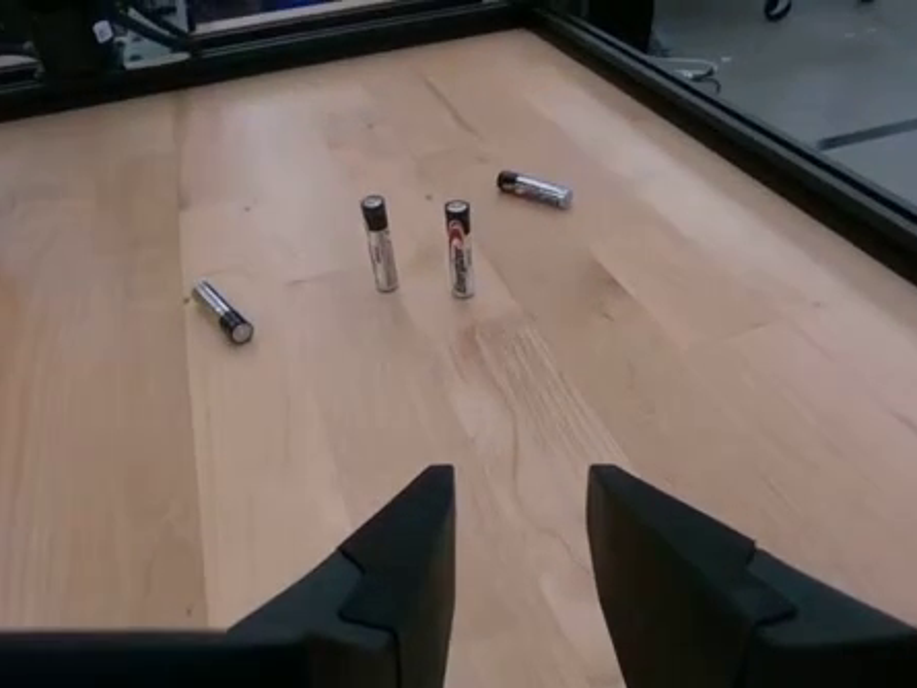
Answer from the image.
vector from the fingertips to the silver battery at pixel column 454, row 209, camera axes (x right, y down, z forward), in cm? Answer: (-1.3, -8.3, 15.8)
